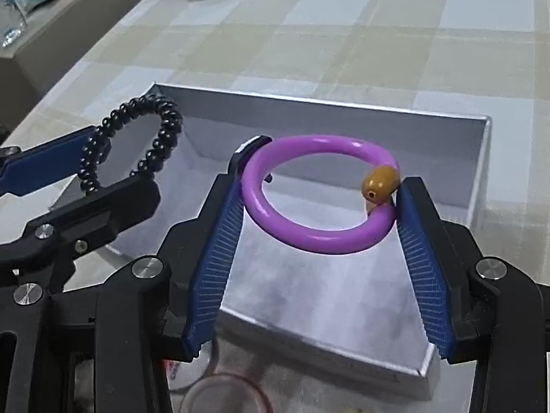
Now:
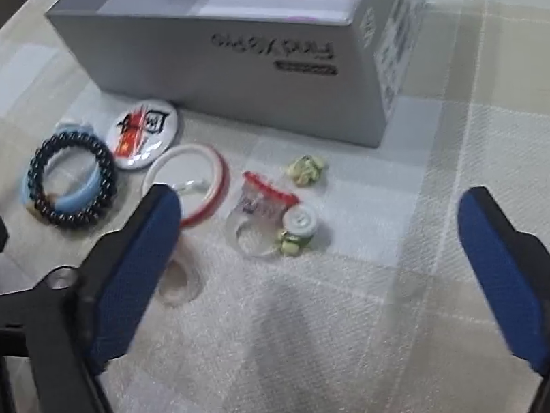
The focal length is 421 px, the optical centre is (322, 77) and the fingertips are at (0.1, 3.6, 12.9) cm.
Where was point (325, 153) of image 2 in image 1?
[375, 404]
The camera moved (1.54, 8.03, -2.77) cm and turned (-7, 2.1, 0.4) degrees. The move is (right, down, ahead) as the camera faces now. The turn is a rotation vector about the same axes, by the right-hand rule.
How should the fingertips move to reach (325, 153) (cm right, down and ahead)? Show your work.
In image 1: (375, 404)
Lens distortion: too large to triangulate
Depth: about 17.2 cm
Right of the camera = (x - centre x) * depth / focal length = (325 - 322) * 17.2 / 421 = 0.1 cm
Down from the camera = (y - centre y) * depth / focal length = (153 - 77) * 17.2 / 421 = 3.1 cm
Offset = (right, down, depth) - fingertips = (0.1, 3.1, 17.2) - (0.1, 3.6, 12.9) = (0.0, -0.5, 4.3) cm
Would closing now pinch that exact spot? no
